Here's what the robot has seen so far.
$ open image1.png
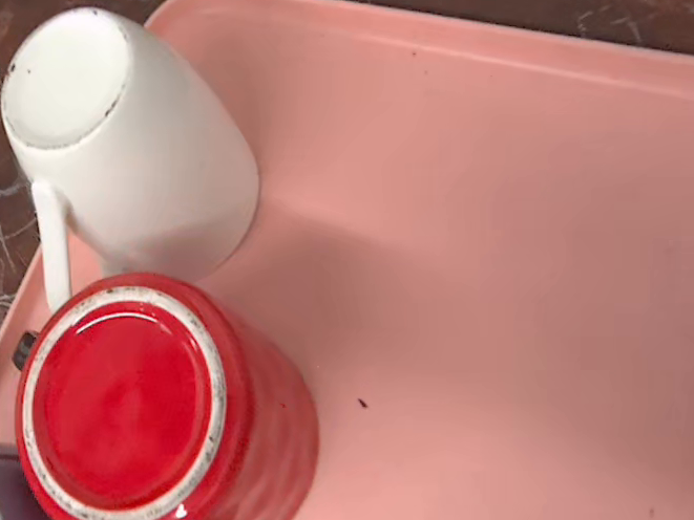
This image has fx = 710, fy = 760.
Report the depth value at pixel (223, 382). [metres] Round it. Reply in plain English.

The distance between the lens and pixel (223, 382) is 0.21 m.

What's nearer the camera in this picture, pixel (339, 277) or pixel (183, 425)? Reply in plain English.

Of the two, pixel (339, 277) and pixel (183, 425), the one nearest the camera is pixel (183, 425).

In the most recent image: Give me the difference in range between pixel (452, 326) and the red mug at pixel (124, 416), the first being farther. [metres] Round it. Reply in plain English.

The depth gap between the red mug at pixel (124, 416) and the farther pixel (452, 326) is 0.08 m.

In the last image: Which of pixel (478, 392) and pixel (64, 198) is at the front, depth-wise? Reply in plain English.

Comparing pixel (478, 392) with pixel (64, 198), the nearer to the camera is pixel (64, 198).

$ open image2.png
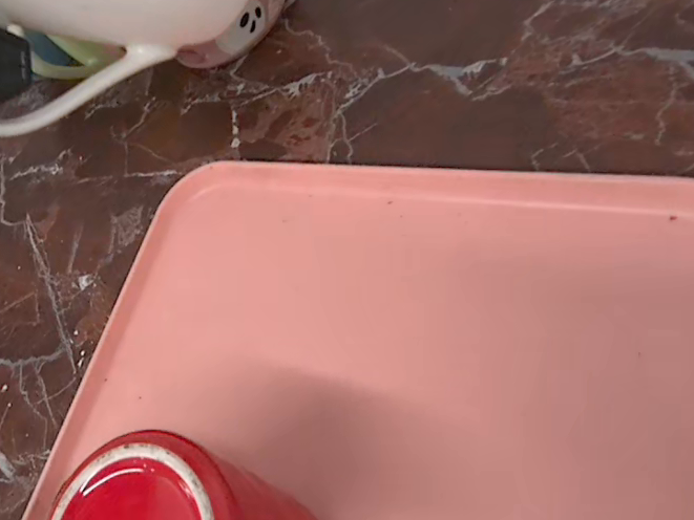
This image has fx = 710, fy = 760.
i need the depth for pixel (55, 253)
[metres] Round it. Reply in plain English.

By my estimate, pixel (55, 253) is 0.43 m from the camera.

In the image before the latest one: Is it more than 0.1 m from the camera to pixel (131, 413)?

yes

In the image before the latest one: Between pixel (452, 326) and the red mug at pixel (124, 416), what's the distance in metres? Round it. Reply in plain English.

The distance separating pixel (452, 326) and the red mug at pixel (124, 416) is roughly 0.13 m.

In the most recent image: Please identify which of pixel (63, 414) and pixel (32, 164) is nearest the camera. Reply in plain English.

Comparing how far pixel (63, 414) and pixel (32, 164) are from the camera, the nearer is pixel (63, 414).

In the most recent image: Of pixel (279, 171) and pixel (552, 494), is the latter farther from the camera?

no

